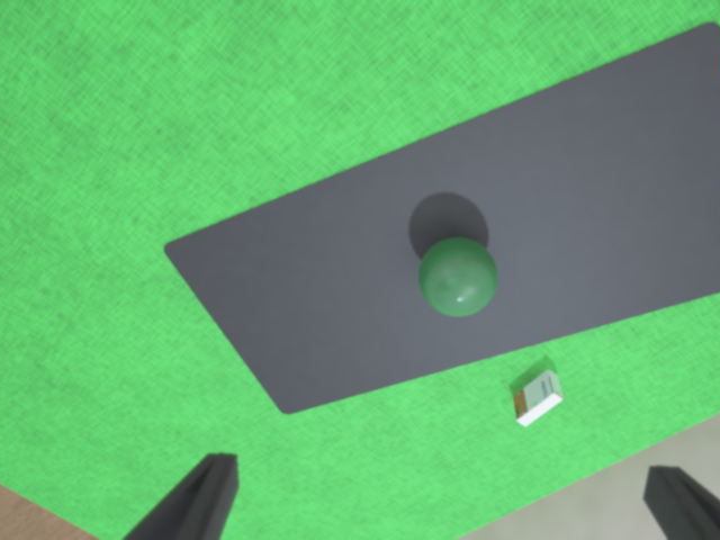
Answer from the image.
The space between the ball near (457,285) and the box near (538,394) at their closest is 13.0 centimeters.
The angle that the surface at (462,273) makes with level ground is 37°.
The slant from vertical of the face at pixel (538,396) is 1°.
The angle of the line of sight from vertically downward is 33°.
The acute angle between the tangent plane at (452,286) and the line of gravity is 69°.
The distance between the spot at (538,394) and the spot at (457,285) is 18.5 centimeters.
